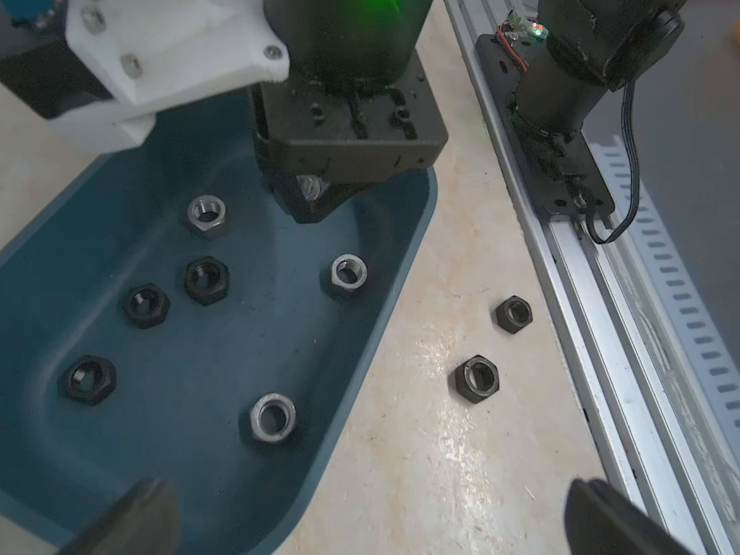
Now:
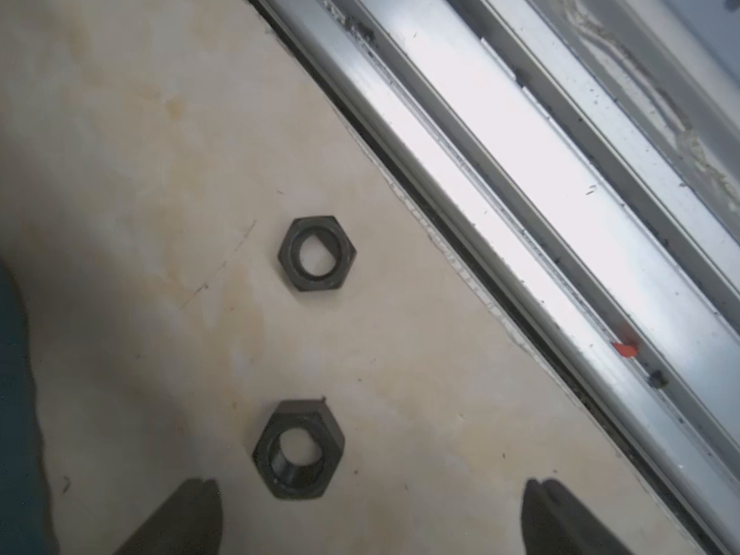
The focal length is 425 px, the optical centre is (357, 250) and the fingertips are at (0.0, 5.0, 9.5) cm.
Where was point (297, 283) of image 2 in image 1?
[498, 320]
